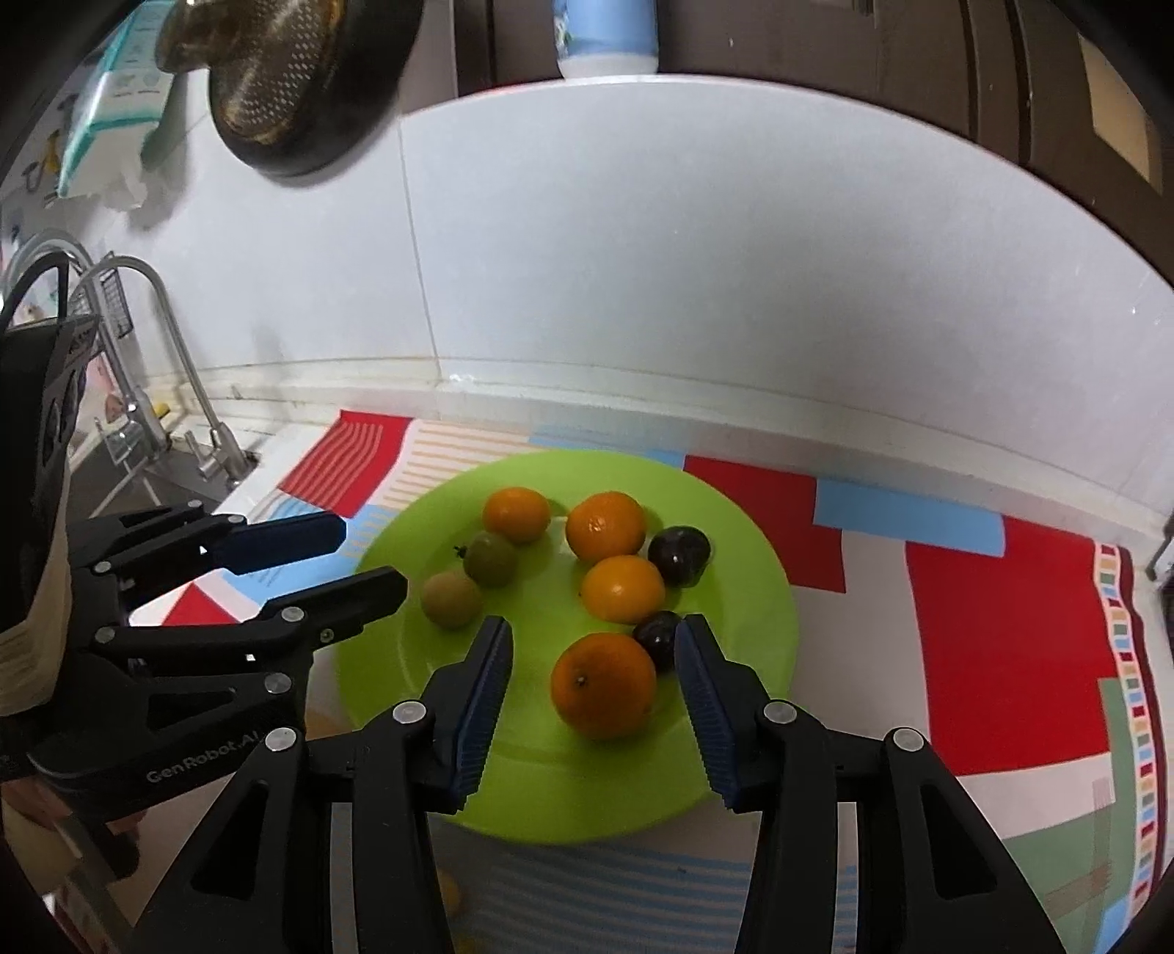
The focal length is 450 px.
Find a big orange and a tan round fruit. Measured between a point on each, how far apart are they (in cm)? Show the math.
Big orange: at (604, 687), depth ≈ 14.9 cm
Tan round fruit: at (450, 600), depth ≈ 20.1 cm
Offset across the image ≈ 7.3 cm
Depth offset = 20.1 − 14.9 = 5.2 cm
Distance = √(offset across the image² + depth offset²) = √(7.3² + 5.2²) = 9.0 cm
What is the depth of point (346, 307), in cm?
29.7
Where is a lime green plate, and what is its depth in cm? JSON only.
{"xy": [588, 778], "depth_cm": 14.8}
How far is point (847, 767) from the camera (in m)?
0.063
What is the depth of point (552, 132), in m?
0.183
